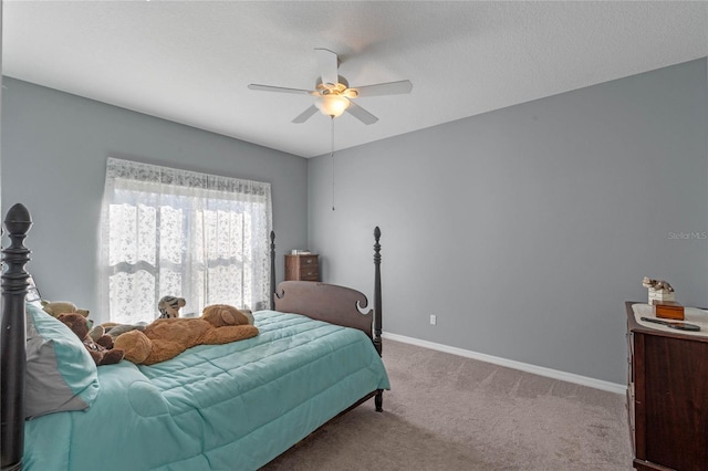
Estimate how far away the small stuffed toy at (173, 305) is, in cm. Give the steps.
Opposite edges: (157, 304), (185, 304)
Physical span ≈ 22.3 cm
Span in pixels = 185 - 157 = 28 px
Focal length ≈ 340 px
Depth = focal length * physical span / span in pixels = 340 * 22.3 / 28 = 270.8 cm
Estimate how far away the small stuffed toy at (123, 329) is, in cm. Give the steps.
Opposite edges: (92, 330), (144, 328)
Physical span ≈ 33.4 cm
Span in pixels = sqrt((144 - 92)^2 + (330 - 328)^2) = 52 px
Depth = focal length * physical span / span in pixels = 340 * 33.4 / 52 = 218.4 cm
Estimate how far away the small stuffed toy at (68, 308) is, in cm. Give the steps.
Opposite edges: (42, 308), (88, 310)
Physical span ≈ 28.3 cm
Span in pixels = sqrt((88 - 42)^2 + (310 - 308)^2) = 46 px
Depth = focal length * physical span / span in pixels = 340 * 28.3 / 46 = 209.2 cm
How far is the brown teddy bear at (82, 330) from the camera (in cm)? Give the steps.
Opposite edges: (67, 313), (114, 364)
Physical span ≈ 36.6 cm
Span in pixels = sqrt((114 - 67)^2 + (364 - 313)^2) = 69 px
Depth = focal length * physical span / span in pixels = 340 * 36.6 / 69 = 180.3 cm
